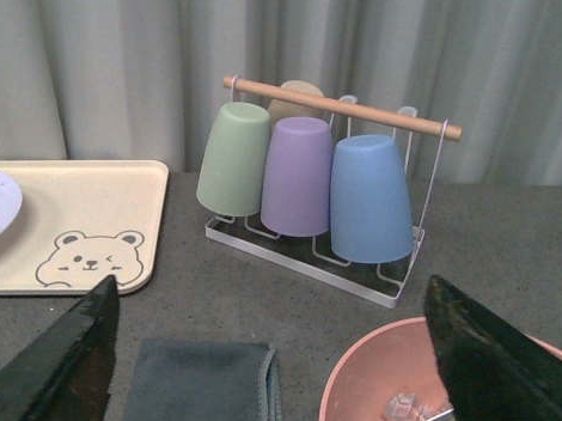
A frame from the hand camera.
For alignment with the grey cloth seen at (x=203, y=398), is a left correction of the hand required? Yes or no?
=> Yes.
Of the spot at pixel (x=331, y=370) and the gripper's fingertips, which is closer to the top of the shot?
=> The gripper's fingertips are closer to the top edge than the spot at pixel (x=331, y=370).
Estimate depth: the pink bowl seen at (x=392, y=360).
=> Its depth is about 336 mm.
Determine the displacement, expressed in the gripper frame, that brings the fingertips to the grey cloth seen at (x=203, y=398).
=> Shift 25 mm to the left, 267 mm down and 162 mm forward.
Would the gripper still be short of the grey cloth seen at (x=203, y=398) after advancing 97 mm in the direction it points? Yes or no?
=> Yes.
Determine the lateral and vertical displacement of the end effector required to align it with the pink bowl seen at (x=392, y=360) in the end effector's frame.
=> Aligning the claw with the pink bowl seen at (x=392, y=360) in gripper coordinates takes 111 mm to the right and 209 mm down.
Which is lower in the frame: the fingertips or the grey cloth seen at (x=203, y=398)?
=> In the frame, the grey cloth seen at (x=203, y=398) appears lower than the fingertips.
